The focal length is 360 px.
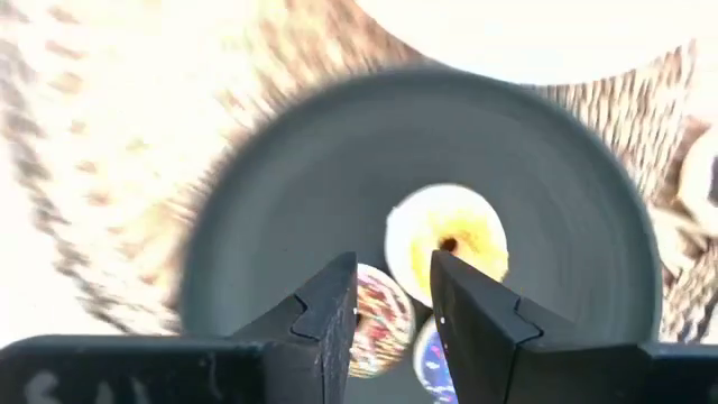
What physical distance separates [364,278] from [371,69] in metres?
0.09

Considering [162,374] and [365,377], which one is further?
[365,377]

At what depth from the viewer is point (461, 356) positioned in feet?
0.27

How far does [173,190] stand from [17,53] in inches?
3.78

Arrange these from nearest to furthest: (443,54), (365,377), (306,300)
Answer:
(306,300), (443,54), (365,377)

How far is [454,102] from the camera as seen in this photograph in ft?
0.48

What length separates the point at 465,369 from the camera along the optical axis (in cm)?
8.0

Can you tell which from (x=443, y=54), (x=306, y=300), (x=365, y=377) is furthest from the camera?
(x=365, y=377)

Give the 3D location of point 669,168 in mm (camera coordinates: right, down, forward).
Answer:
(145, -17, 170)

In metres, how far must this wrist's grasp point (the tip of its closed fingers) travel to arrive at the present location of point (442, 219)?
0.05

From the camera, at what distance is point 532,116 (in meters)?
0.15

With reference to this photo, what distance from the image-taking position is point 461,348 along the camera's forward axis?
0.08 meters

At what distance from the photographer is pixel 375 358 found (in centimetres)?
15.1

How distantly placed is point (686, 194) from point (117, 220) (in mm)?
270

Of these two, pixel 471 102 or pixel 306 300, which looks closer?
pixel 306 300

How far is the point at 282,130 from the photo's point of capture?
145mm

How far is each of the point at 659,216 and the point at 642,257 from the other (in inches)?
1.48

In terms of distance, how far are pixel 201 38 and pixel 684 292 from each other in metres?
0.26

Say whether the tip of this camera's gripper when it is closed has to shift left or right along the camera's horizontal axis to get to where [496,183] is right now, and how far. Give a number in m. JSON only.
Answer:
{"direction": "right", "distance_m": 0.050}

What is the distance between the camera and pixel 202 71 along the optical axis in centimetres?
16.7

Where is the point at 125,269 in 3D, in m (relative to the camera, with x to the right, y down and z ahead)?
(-0.118, 0.032, 0.179)

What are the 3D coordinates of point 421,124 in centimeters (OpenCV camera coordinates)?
(2.5, -3.4, 15.3)

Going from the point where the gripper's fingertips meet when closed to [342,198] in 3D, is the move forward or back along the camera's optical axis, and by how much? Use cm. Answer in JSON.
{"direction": "forward", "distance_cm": 5.4}

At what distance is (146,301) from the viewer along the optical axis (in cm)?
18.0

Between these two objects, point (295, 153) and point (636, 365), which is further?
point (295, 153)

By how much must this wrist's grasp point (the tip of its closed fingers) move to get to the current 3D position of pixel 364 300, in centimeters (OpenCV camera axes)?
(-0.9, 2.0, 4.0)
